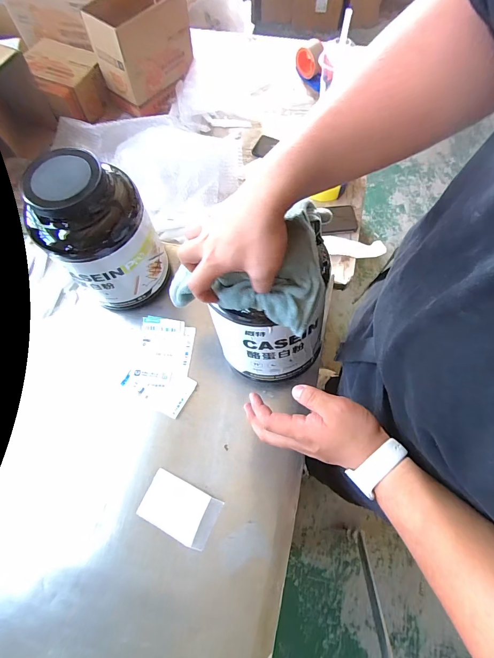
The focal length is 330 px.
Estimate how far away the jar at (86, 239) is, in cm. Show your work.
Edges: (32, 162), (164, 287)
True span ≈ 32.5 cm
Span in the image = √((164 − 32)² + (287 − 162)²) = 182 px
Distance from the camera = focal length × true span ÷ span in the image = 330 × 32.5 ÷ 182 = 58.9 cm
